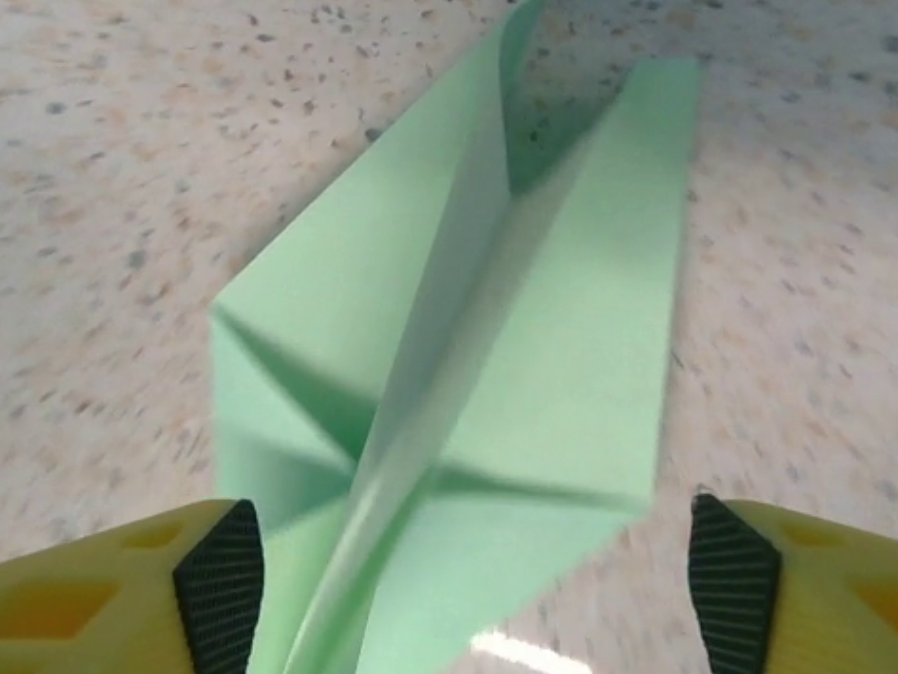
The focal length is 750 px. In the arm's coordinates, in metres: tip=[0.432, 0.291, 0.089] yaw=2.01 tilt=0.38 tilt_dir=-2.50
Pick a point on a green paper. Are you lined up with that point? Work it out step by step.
Green paper: at (464, 405)
Spot straight below the gripper: (501, 388)
Offset right in the image ≈ -0.008 m
Offset up in the image ≈ -0.004 m
Image right, in the arm's axes = (cos(yaw), sin(yaw)) = (cos(2.01), sin(2.01)) = (-0.425, 0.905)
Image up, in the arm's axes = (-sin(yaw), cos(yaw)) = (-0.905, -0.425)
Move = offset right × image right + offset up × image up = -0.008 × (-0.425, 0.905) + (-0.004) × (-0.905, -0.425) = (0.007, -0.006) m
Goal = tip + move = (0.432, 0.291) + (0.007, -0.006) = (0.439, 0.285) m
Length of the move = √(0.007² + (-0.006)²) = 0.009 m
Lined up (within 0.02 m)? 0.009 < 0.02, so yes
